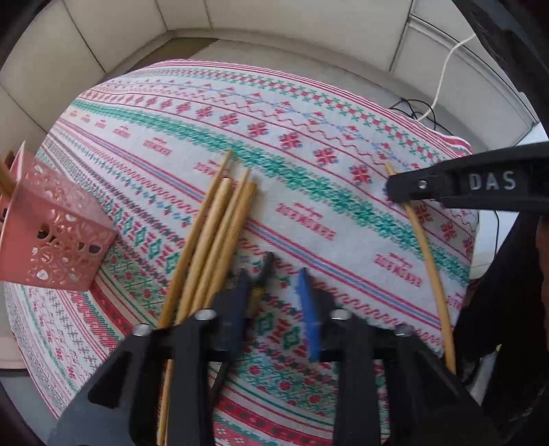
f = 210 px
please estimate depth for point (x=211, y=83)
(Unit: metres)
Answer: 0.169 m
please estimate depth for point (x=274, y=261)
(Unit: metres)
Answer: 0.118 m
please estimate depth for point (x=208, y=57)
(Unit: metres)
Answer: 0.606 m
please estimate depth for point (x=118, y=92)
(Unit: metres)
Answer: 0.194 m
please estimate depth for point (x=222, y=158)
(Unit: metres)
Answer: 0.140 m
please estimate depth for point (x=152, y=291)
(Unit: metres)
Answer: 0.116 m
